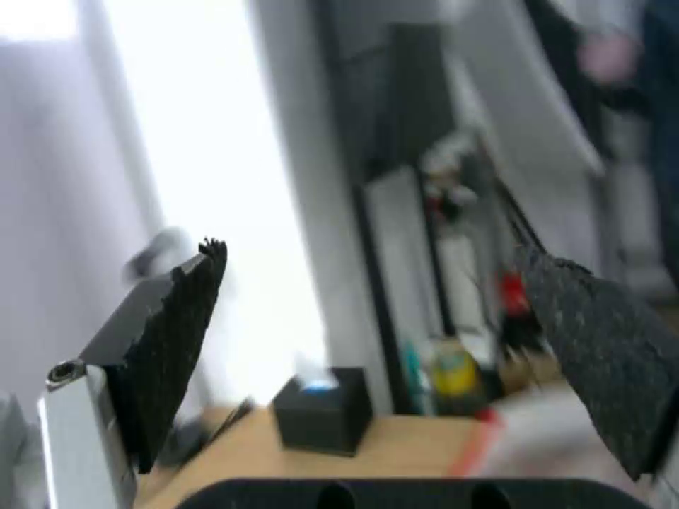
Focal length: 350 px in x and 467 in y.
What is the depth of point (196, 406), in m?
1.113
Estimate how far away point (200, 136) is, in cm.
92.3
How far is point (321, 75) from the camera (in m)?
0.869
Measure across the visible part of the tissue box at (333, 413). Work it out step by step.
Real size ~ 22.6 cm
Edge pixels: (278, 426), (370, 405)
Size in pixels = sqrt((370 - 278)**2 + (426 - 405)**2) = 94 px
